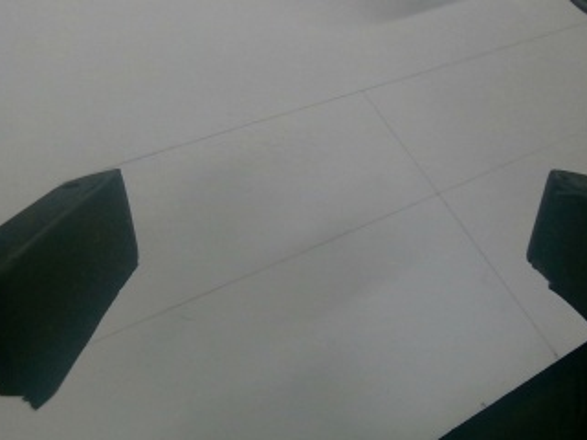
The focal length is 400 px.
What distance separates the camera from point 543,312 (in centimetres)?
21.0

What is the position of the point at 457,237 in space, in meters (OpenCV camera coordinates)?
(0.095, 0.010, 0.227)

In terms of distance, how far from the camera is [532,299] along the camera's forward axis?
213 mm

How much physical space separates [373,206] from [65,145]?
0.18m

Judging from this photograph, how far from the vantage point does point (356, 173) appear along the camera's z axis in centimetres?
24.3

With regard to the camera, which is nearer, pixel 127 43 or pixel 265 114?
pixel 265 114

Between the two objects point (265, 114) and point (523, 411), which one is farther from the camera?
point (265, 114)

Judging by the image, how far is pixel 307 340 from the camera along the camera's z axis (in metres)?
0.19

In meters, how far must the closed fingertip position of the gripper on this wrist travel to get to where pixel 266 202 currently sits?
0.12

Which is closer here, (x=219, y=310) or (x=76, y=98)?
(x=219, y=310)

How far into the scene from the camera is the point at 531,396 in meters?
0.19

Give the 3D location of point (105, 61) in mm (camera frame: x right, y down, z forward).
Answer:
(-126, -106, 269)

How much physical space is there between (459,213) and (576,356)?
0.10 metres

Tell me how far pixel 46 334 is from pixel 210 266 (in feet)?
0.47

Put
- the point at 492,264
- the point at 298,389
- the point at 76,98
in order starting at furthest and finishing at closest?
the point at 76,98
the point at 492,264
the point at 298,389

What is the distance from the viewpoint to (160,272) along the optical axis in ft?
0.67

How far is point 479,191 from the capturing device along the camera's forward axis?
0.24m

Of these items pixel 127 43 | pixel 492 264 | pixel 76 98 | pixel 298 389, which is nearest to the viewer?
pixel 298 389

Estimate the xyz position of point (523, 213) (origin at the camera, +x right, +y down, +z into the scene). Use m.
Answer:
(0.142, -0.004, 0.239)

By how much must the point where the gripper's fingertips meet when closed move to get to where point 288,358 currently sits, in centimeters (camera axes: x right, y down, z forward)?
(-1.0, 7.0, 8.0)

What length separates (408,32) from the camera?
313 millimetres

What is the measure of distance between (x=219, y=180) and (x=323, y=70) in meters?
0.12

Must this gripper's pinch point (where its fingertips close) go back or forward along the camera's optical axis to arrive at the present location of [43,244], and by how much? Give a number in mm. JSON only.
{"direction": "back", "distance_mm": 44}

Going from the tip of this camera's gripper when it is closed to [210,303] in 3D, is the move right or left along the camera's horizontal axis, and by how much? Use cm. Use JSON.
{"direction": "left", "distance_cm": 4.9}

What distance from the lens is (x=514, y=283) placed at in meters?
0.22

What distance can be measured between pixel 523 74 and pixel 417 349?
0.24 metres

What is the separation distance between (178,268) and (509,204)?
0.651 feet
